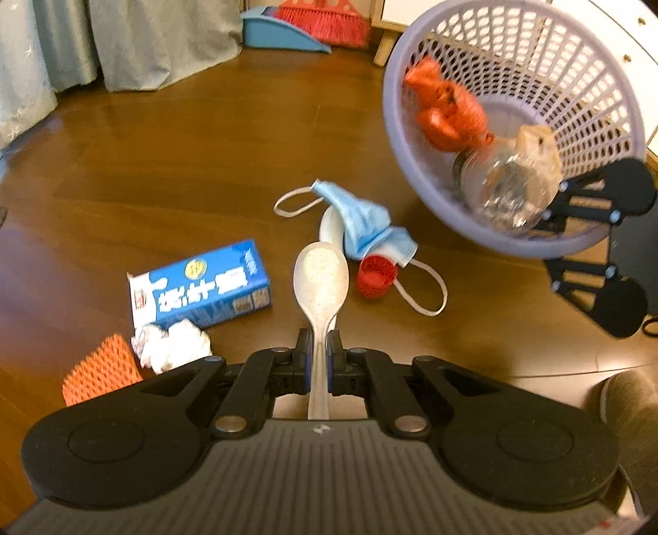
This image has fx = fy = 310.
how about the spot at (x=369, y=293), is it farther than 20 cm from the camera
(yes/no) yes
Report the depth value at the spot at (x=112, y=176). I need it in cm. around 35 cm
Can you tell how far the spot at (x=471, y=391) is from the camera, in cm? around 7 cm
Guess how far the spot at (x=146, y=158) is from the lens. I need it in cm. around 38 cm
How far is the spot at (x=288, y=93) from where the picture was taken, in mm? around 495 mm
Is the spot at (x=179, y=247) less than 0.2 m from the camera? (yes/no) no
